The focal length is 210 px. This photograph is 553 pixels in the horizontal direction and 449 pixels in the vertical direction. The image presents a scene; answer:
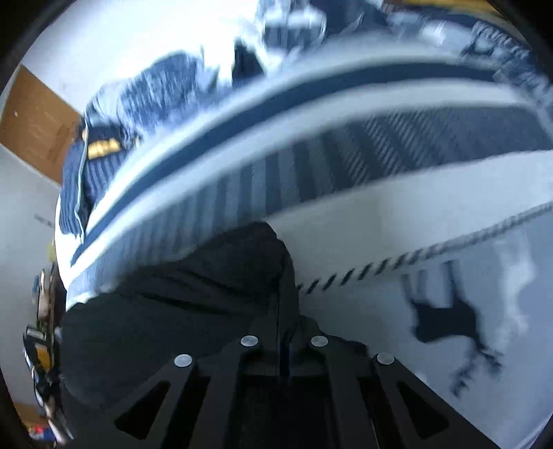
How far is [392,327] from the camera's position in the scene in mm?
122

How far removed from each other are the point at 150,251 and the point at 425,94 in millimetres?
442

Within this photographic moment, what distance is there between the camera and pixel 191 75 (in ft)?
1.246

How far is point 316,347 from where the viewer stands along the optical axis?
0.253ft

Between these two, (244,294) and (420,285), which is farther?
(244,294)

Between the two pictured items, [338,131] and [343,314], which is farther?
[338,131]

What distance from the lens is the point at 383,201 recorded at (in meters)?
0.157

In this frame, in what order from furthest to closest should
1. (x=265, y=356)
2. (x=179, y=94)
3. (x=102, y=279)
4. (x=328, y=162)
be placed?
(x=179, y=94) → (x=102, y=279) → (x=328, y=162) → (x=265, y=356)

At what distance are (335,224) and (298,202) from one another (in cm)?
4.3

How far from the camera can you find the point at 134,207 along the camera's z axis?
35.3 cm

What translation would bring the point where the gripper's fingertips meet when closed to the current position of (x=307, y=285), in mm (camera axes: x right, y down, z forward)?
(20, -5, 29)

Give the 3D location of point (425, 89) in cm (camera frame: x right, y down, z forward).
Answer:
(19.7, -20.9, 17.7)

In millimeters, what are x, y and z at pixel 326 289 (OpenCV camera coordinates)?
(34, 34, 152)

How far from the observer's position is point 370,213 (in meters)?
0.158

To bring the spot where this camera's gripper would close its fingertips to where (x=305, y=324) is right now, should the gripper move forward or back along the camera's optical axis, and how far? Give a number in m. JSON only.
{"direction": "back", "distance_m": 0.033}

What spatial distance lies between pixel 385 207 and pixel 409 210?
0.021 m

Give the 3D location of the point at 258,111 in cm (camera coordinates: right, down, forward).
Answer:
(-3.5, -20.8, 28.6)

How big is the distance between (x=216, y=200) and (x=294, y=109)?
0.543 feet

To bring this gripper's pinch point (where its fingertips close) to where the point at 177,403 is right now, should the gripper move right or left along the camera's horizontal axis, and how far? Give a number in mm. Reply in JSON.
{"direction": "left", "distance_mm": 32}

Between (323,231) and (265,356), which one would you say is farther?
(323,231)

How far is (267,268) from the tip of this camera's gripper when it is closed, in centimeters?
3.6

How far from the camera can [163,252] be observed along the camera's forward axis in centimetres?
25.3

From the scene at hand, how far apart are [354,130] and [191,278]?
22.1 cm

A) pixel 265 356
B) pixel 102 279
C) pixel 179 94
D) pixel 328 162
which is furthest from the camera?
pixel 179 94

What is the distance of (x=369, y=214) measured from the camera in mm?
158

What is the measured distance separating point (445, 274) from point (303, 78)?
13.96 inches

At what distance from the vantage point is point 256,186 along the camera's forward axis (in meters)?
0.222
